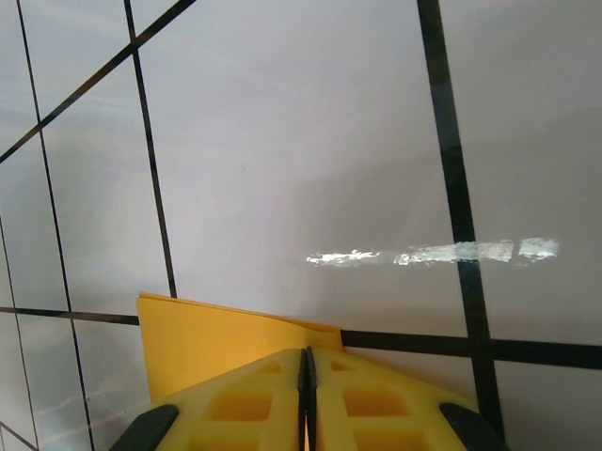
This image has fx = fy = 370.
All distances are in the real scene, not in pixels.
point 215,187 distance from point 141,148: 1.7 inches
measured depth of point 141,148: 5.3 inches
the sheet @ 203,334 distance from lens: 4.8 inches
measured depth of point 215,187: 4.4 inches
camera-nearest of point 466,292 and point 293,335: point 466,292
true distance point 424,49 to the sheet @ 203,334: 4.1 inches
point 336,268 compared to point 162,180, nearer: point 336,268
